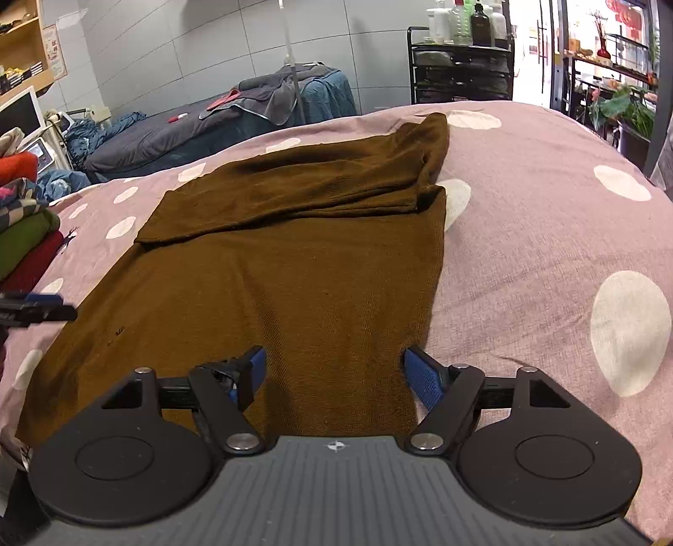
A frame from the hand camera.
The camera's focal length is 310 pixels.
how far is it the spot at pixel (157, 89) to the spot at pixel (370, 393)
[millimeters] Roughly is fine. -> About 2332 mm
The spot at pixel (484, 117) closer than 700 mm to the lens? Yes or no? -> Yes
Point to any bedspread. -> (547, 235)
